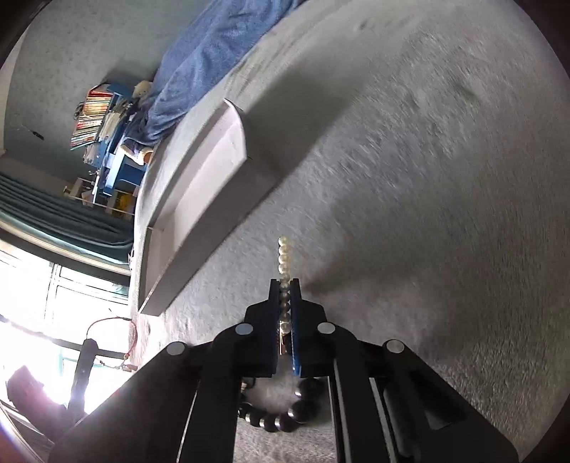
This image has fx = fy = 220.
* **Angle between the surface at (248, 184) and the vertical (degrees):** 1
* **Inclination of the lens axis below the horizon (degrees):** 42
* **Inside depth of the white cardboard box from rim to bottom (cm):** 3.5
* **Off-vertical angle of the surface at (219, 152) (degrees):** 87
